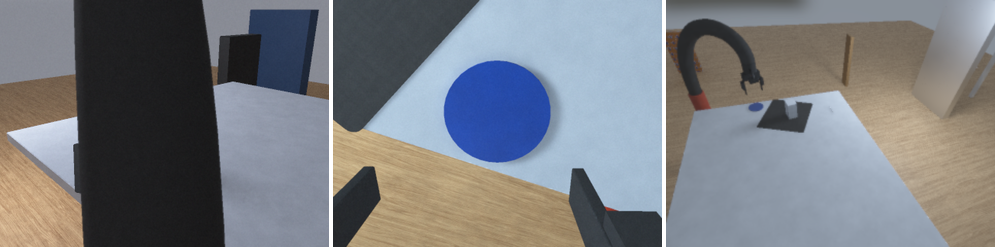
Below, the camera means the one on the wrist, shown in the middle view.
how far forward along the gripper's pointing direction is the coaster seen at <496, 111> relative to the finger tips approx. 10.3 centimeters
